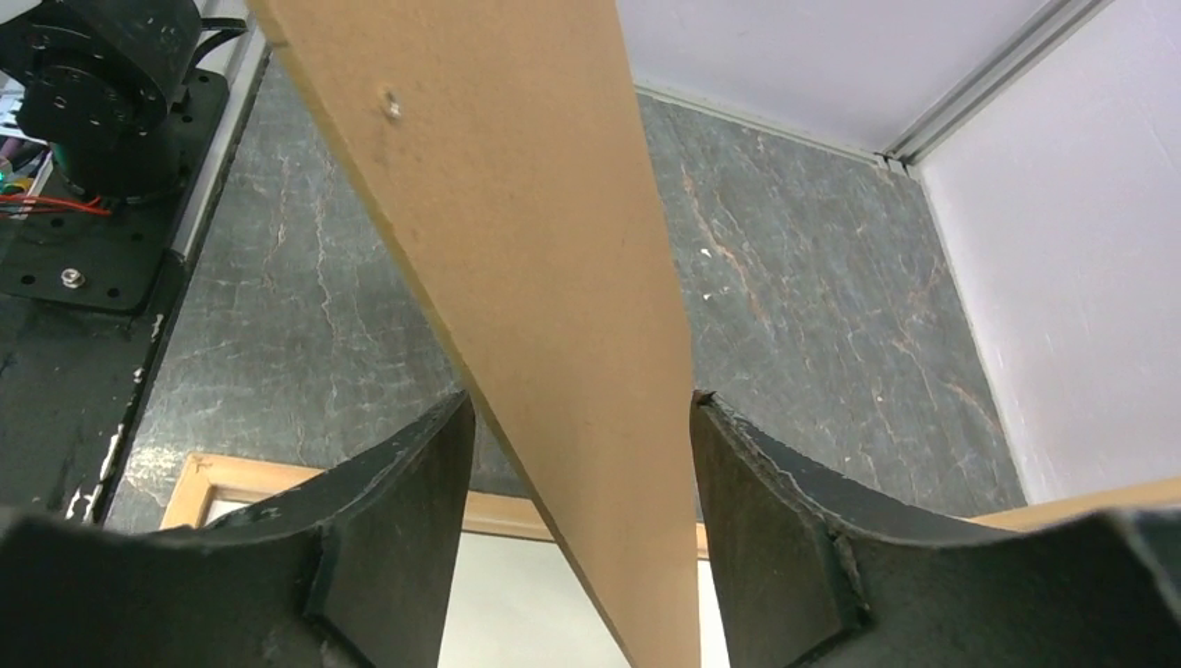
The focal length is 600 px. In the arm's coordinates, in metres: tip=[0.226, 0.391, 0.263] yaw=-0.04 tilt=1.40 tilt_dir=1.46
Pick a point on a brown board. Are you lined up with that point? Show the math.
Brown board: pixel (470, 96)
Going straight down, the gripper lands at: (581, 403)
Error right in the picture: about -0.042 m
Error up in the picture: about 0.032 m
Picture right, in the arm's axes = (cos(yaw), sin(yaw)) = (cos(-0.04), sin(-0.04)) = (0.999, -0.040)
Picture up, in the arm's axes = (-sin(yaw), cos(yaw)) = (0.040, 0.999)
Move = error right * picture right + error up * picture up = -0.042 * (0.999, -0.040) + 0.032 * (0.040, 0.999) = (-0.041, 0.034) m
Target = tip + move = (0.226, 0.391) + (-0.041, 0.034) = (0.185, 0.425) m
Distance to move = sqrt((-0.041)^2 + 0.034^2) = 0.053 m
Lined up (within 0.02 m)? 0.053 >= 0.02, so no
